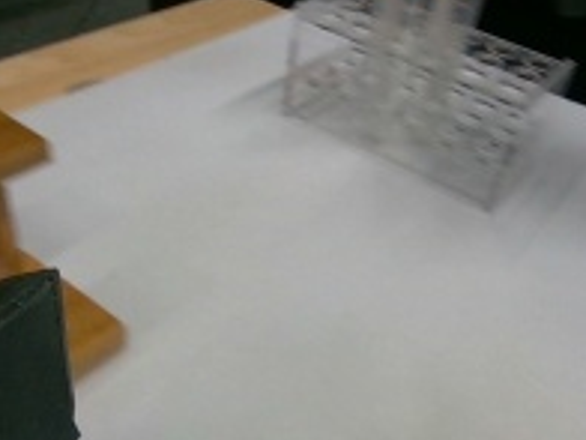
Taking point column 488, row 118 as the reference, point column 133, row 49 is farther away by 17.3 cm.
